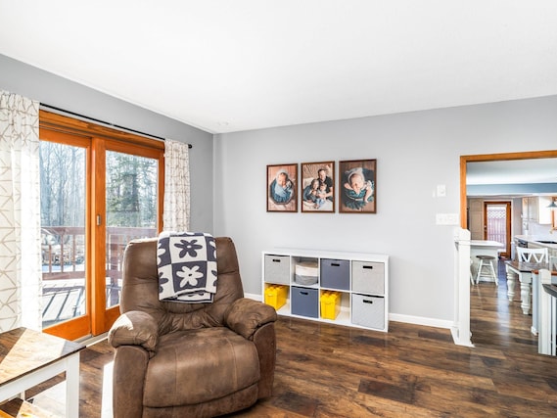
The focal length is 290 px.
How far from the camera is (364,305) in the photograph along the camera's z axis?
3.25 metres

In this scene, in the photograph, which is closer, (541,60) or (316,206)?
(541,60)

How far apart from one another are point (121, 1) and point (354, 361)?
9.92 ft

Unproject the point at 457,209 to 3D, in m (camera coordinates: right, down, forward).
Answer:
(1.96, 0.01, 3.24)

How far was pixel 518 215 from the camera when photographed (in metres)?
10.3

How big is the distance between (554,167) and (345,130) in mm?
4931

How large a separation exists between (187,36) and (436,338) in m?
3.47

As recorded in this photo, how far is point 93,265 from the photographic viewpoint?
2.77 meters

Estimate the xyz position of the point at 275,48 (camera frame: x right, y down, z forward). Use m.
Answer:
(-0.02, -1.13, 2.06)

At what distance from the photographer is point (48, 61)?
7.30 feet

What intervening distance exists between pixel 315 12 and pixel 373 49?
608mm

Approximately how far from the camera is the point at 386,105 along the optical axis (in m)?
3.20

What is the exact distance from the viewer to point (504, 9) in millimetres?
1667

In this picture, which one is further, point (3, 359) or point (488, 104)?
point (488, 104)

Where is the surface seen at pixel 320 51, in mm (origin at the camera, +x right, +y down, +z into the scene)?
(301, -1130, 2107)

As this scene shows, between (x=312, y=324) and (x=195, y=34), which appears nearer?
(x=195, y=34)

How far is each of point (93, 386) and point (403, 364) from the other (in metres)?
2.42

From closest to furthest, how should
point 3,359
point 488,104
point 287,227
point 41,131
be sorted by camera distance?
point 3,359 < point 41,131 < point 488,104 < point 287,227

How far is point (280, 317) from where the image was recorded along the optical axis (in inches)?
141

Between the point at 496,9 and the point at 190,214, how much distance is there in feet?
11.5

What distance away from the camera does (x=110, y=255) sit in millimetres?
2954

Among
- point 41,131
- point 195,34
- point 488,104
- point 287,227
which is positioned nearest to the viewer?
point 195,34

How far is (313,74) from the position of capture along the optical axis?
8.12ft
